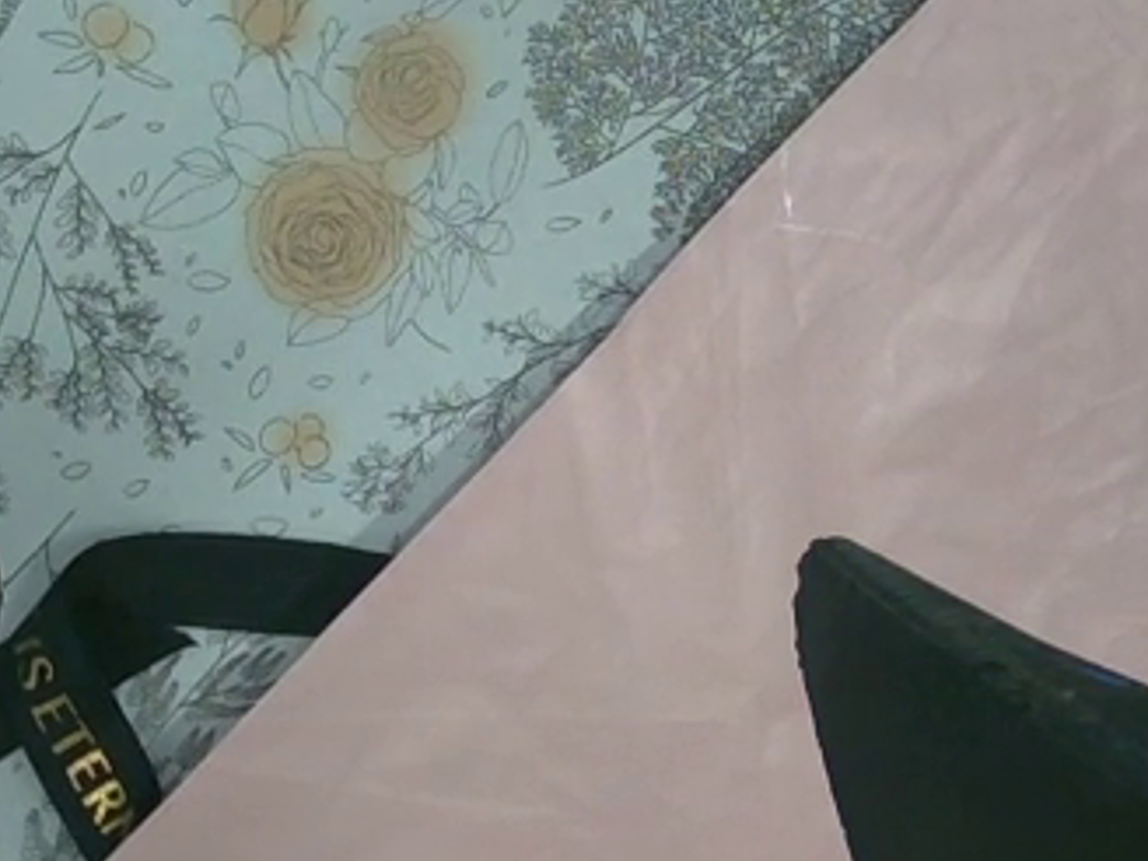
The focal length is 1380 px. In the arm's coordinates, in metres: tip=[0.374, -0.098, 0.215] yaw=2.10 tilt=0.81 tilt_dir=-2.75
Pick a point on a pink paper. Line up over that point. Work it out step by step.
Pink paper: at (1135, 313)
Where the gripper would land: (289, 414)
Offset right in the image ≈ 0.225 m
Offset up in the image ≈ 0.025 m
Image right, in the arm's axes = (cos(yaw), sin(yaw)) = (cos(2.10), sin(2.10)) = (-0.505, 0.863)
Image up, in the arm's axes = (-sin(yaw), cos(yaw)) = (-0.863, -0.505)
Move = offset right × image right + offset up × image up = 0.225 × (-0.505, 0.863) + 0.025 × (-0.863, -0.505) = (-0.135, 0.182) m
Goal = tip + move = (0.374, -0.098) + (-0.135, 0.182) = (0.239, 0.084) m
Distance to move = √((-0.135)² + 0.182²) = 0.227 m
Lined up already (within 0.02 m)? 0.227 ≥ 0.02, so no
